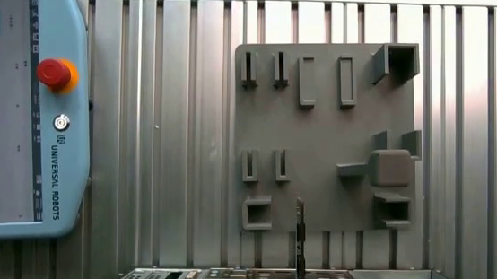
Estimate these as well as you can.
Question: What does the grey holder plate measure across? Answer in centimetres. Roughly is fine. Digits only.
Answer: 20

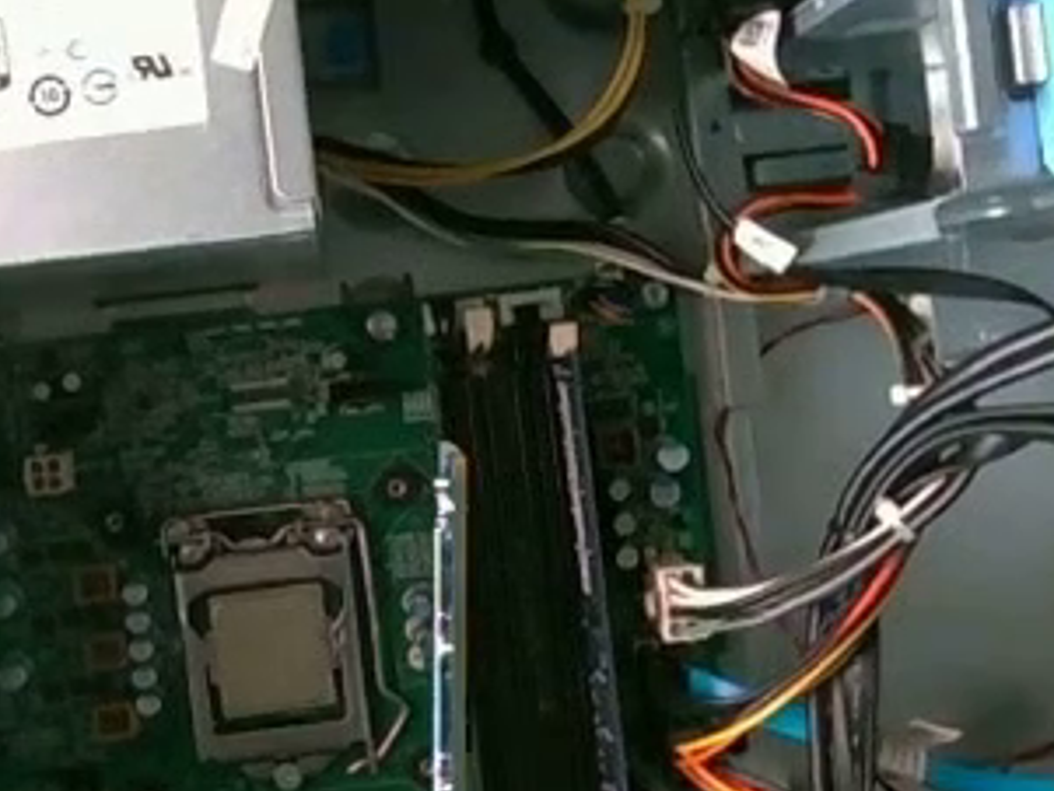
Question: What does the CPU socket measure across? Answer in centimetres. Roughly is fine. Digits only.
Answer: 5

